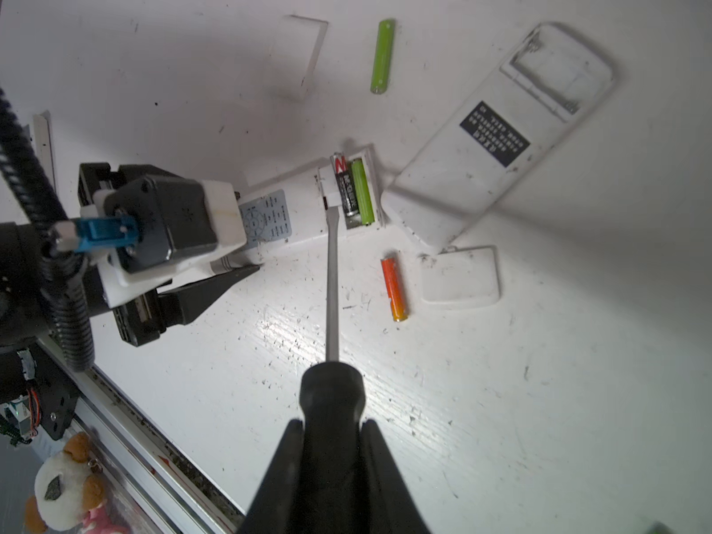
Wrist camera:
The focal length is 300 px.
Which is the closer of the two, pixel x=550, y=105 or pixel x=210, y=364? Pixel x=550, y=105
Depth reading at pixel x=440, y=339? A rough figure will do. Roughly 212 mm
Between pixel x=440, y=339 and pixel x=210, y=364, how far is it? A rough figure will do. Roughly 208 mm
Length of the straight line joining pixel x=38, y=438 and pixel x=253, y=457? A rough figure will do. Roughly 336 mm
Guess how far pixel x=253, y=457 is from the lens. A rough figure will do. Roughly 263 mm
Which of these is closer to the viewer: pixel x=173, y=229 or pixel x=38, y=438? Pixel x=173, y=229
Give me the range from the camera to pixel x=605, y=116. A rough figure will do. Roughly 181 mm
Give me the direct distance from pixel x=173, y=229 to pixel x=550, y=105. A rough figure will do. Roughly 201 mm
